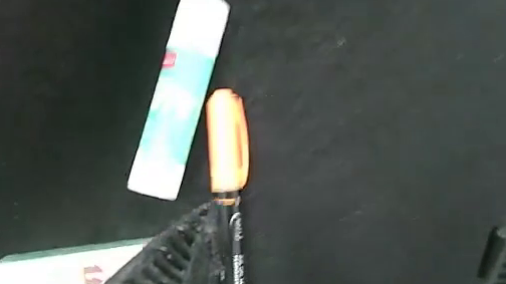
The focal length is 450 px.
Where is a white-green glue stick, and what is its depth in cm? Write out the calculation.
Pixel: (179, 105)
Opposite edges: (156, 87), (204, 101)
Span in the image = √((204 - 156)² + (101 - 87)²) = 50 px
Actual span ≈ 2.0 cm
Distance from the camera = focal length · actual span / span in the image = 450 · 2.0 / 50 = 18.0 cm
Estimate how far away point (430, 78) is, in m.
0.23
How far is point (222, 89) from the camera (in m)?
0.20
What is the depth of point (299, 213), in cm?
21.0
